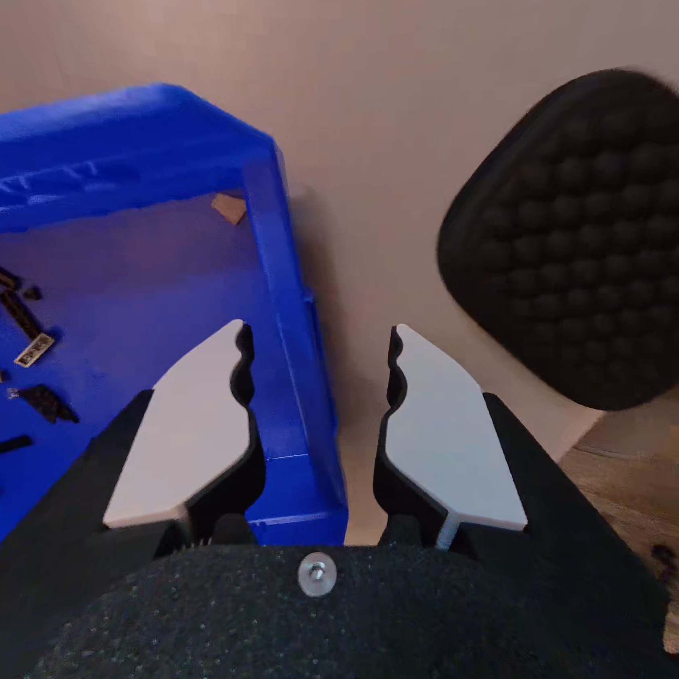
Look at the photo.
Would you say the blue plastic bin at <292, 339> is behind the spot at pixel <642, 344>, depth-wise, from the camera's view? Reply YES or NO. NO
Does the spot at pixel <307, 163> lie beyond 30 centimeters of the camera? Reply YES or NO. NO
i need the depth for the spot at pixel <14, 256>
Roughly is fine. around 18 centimeters
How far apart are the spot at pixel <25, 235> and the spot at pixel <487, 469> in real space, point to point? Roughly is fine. around 24 centimeters
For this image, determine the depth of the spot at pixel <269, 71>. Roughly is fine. around 15 centimeters
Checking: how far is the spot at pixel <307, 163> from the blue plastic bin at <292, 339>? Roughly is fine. around 9 centimeters
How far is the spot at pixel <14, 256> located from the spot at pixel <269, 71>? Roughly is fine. around 17 centimeters
